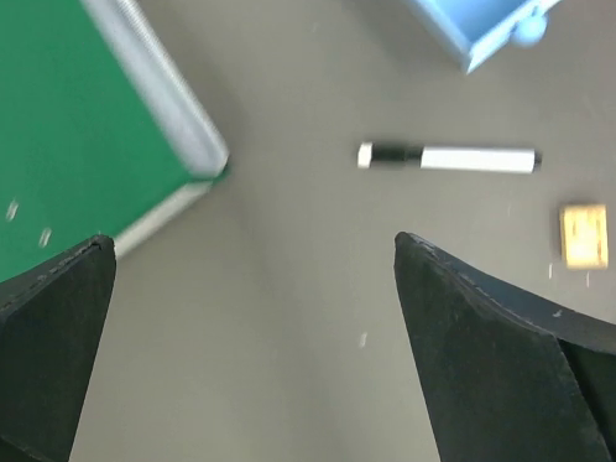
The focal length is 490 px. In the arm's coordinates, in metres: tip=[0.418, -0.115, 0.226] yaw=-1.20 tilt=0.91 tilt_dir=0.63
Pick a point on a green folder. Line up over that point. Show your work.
Green folder: pixel (12, 136)
Spot straight below the gripper: (346, 208)
Offset right in the picture: about -0.221 m
Offset up in the picture: about 0.053 m
Picture right, in the arm's axes = (cos(yaw), sin(yaw)) = (cos(-1.20), sin(-1.20)) = (0.362, -0.932)
Picture up, in the arm's axes = (-sin(yaw), cos(yaw)) = (0.932, 0.362)
Move = offset right * picture right + offset up * picture up = -0.221 * (0.362, -0.932) + 0.053 * (0.932, 0.362) = (-0.031, 0.225) m
New position = tip + move = (0.418, -0.115) + (-0.031, 0.225) = (0.387, 0.110) m
Length of the move = sqrt((-0.031)^2 + 0.225^2) = 0.227 m
Lined up already (within 0.02 m)? 0.227 >= 0.02, so no
